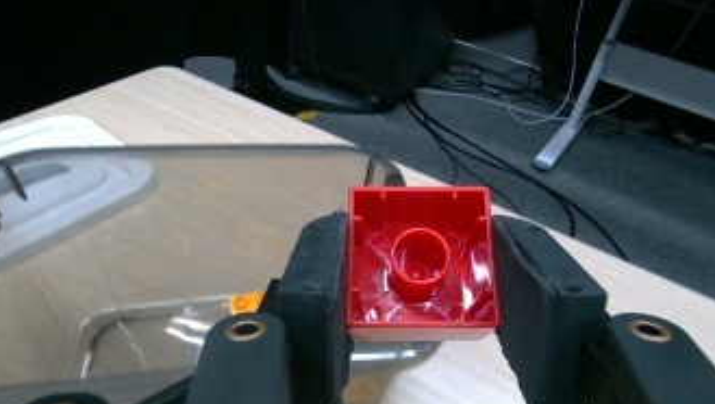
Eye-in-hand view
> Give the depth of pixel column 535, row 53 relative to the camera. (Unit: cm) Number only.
222.2
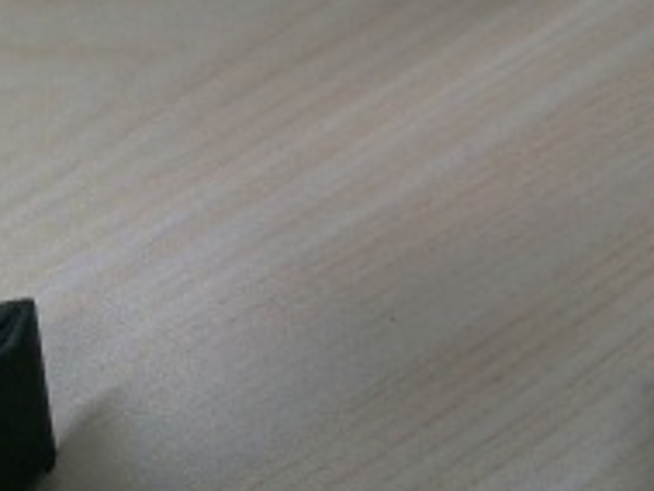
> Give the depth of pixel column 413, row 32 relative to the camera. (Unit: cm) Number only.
13.7
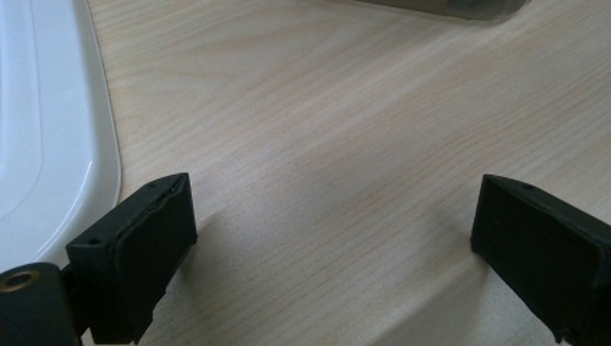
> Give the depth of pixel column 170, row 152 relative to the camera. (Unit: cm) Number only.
11.9
